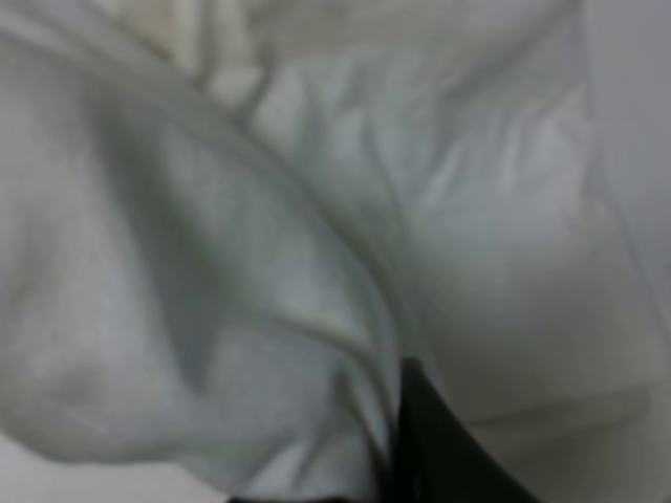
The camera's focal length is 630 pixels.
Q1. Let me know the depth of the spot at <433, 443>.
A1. 9.2 cm

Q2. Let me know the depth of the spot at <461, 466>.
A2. 8.5 cm

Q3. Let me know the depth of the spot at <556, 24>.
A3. 30.0 cm

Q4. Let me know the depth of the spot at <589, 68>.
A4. 30.4 cm

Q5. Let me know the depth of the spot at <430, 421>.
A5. 9.7 cm

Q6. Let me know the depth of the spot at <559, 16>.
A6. 30.1 cm

